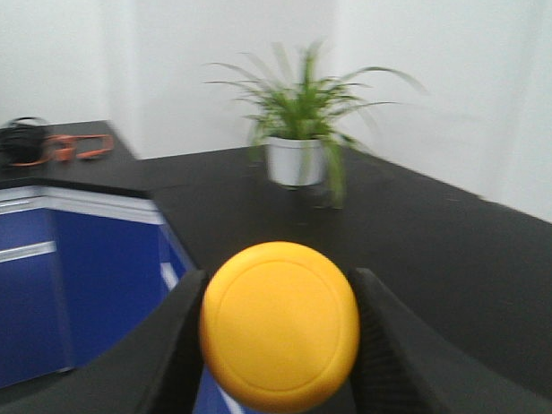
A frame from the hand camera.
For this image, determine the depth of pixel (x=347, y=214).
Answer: 97 centimetres
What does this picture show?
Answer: It shows a rounded orange-yellow object close to the camera, in front of a dark counter with a potted plant on it.
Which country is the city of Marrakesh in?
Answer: Morocco
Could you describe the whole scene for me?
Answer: A smooth orange-yellow round object sits up close at the bottom of the view, with dark gripper parts on either side of it. Behind it is a dark countertop holding a leafy green plant in a white pot, with blue panels below and some black and orange items off to the left. The walls in the background are white.
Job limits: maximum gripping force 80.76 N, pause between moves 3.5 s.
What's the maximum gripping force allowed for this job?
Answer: 80.76 N
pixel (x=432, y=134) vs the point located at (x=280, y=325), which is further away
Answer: pixel (x=432, y=134)
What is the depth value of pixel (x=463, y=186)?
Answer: 117 centimetres
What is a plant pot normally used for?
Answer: It holds soil and gives a plant a place to grow.
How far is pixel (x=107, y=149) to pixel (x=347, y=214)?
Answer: 88 centimetres
